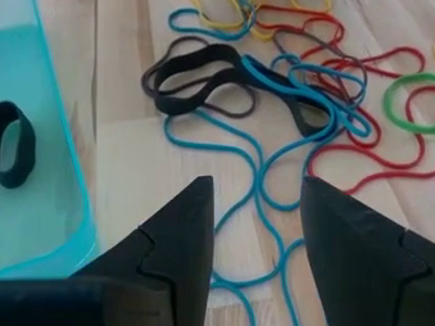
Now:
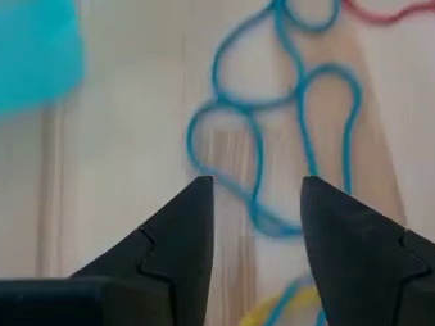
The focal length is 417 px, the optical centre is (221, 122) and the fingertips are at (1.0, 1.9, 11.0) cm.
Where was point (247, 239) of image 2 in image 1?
out of view
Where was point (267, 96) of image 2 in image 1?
[256, 273]
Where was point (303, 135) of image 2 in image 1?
[288, 304]
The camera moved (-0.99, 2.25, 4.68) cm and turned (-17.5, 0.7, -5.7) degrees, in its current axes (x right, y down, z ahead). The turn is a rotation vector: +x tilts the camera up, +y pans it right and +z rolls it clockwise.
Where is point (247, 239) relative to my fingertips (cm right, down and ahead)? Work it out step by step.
Same point in image 1: out of view, so can't triangulate
Depth by eye ≈ 15.9 cm
Right of the camera = (x - centre x) * depth / focal length = (247 - 221) * 15.9 / 417 = 1.0 cm
Down from the camera = (y - centre y) * depth / focal length = (239 - 122) * 15.9 / 417 = 4.5 cm
Offset = (right, down, depth) - fingertips = (1.0, 4.5, 15.9) - (1.0, 1.9, 11.0) = (0.0, 2.6, 4.9) cm
Between the fingers? no
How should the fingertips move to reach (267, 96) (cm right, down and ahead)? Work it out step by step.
Same point in image 1: (256, 273)
Lens distortion: small
Corrected for the turn = (256, 273) rotated by (17.5, -0.7, 5.7) degrees = (241, 142)
Shift in y = 142 - 96 = 46 px
Pixels from centre = 142 - 122 = 20 px
Depth = (focal length * move down - pixels from centre * move ahead) / shift = (417 * 2.25 - 20 * 4.68) / 46 = (938.25 - 93.6) / 46 = 844.65 / 46 = 18.4 cm
Right of the camera = (x - centre x) * depth / focal length = (267 - 221) * 18.4 / 417 = 2.0 cm
Down from the camera = (y - centre y) * depth / focal length = (96 - 122) * 18.4 / 417 = -1.1 cm
Offset = (right, down, depth) - fingertips = (2.0, -1.1, 18.4) - (1.0, 1.9, 11.0) = (1.0, -3.0, 7.4) cm
Between the fingers? no
